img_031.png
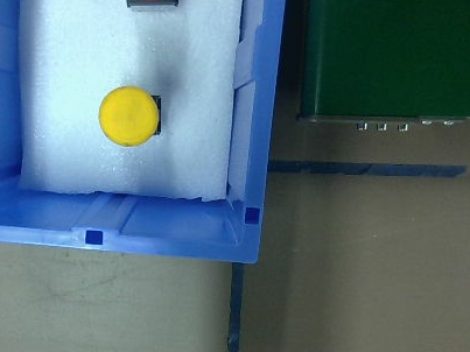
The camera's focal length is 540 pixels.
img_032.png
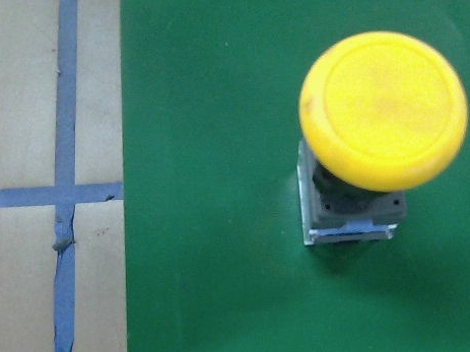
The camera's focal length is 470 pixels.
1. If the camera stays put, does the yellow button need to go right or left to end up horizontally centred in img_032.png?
left
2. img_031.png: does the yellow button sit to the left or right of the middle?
left
